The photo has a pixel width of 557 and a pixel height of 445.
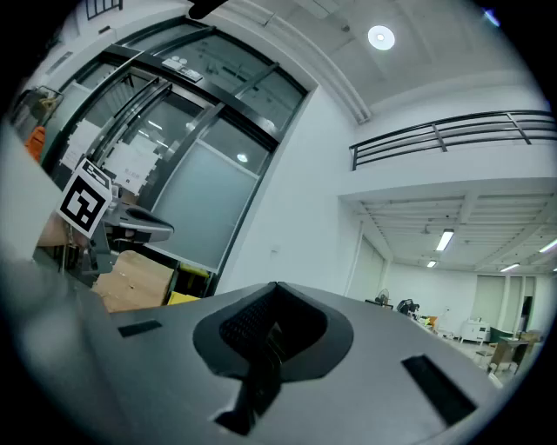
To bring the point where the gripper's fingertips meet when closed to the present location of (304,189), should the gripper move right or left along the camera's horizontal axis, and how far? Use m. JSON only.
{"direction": "right", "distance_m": 0.350}

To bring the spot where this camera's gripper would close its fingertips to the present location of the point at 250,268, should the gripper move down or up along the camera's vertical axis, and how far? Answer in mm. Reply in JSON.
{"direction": "down", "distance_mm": 416}

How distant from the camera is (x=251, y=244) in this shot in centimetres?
126.4

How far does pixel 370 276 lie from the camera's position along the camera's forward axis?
368.4cm

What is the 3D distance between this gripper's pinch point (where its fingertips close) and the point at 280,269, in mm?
1446

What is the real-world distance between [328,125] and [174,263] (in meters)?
3.34

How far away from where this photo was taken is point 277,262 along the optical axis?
1435 mm

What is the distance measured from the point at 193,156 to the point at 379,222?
3940 millimetres

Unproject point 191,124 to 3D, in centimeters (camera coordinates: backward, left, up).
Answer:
(-116.3, 101.2, 113.2)

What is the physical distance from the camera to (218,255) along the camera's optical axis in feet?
4.67

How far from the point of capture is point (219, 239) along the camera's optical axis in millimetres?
1431

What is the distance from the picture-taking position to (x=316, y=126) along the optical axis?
6.056 ft

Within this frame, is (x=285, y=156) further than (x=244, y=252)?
Yes

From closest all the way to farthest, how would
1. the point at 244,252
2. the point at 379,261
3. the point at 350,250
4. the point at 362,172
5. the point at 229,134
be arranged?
the point at 244,252 → the point at 229,134 → the point at 362,172 → the point at 350,250 → the point at 379,261

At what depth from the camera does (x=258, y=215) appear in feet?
4.30

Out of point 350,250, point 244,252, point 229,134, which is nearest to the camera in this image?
point 244,252

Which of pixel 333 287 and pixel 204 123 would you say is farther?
pixel 333 287

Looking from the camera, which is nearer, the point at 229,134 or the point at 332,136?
the point at 229,134

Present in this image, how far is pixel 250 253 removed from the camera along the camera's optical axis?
4.128ft

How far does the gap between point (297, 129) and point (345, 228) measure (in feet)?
6.10

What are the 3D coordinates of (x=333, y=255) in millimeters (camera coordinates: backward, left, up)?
(-2056, -934, -565)

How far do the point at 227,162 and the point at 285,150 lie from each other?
72.5cm

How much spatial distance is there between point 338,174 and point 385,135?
4.183ft

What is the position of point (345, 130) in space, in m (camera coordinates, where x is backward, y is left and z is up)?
(-2.416, -1.511, 2.036)

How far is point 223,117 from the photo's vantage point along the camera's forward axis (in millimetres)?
1379

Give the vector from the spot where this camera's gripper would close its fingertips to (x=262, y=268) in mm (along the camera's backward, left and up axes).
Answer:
(-1225, 154, -451)

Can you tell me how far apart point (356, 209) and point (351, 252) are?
891 mm
